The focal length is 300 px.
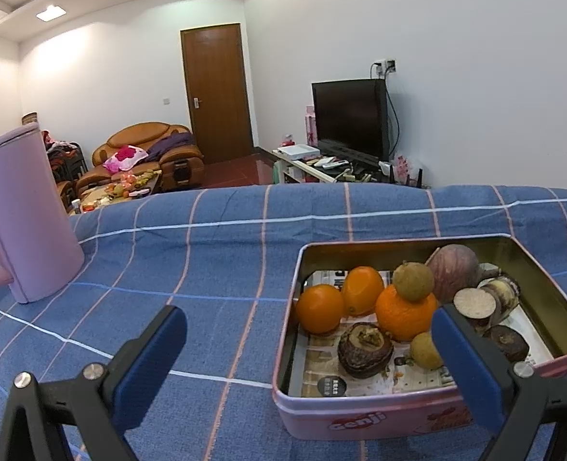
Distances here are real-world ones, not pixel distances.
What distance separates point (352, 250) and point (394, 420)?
5.96 inches

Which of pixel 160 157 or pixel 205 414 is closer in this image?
pixel 205 414

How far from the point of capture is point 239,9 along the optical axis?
11.454 ft

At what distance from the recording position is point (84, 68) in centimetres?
298.7

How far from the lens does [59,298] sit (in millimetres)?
285

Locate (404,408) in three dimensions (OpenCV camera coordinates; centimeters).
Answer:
(5.5, 8.4, 11.1)

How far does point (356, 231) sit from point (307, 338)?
4.88 inches

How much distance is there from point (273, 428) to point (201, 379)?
0.218 feet

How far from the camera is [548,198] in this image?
0.241m

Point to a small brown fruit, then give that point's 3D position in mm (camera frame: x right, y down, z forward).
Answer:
(414, 280), at (83, 33, 173)

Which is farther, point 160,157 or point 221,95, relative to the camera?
point 221,95

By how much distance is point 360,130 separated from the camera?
5.231 ft

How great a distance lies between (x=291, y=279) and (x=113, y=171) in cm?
337.1

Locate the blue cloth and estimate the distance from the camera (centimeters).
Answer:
(220, 260), 31.1 centimeters

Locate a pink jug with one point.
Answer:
[22,214]

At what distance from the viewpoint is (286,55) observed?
2.635 m

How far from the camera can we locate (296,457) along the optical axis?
130 millimetres

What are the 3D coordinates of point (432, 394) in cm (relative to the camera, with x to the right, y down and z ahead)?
(6.7, 7.6, 10.8)

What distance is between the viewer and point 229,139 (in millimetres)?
4244

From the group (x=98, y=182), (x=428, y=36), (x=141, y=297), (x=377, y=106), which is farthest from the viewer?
(x=98, y=182)
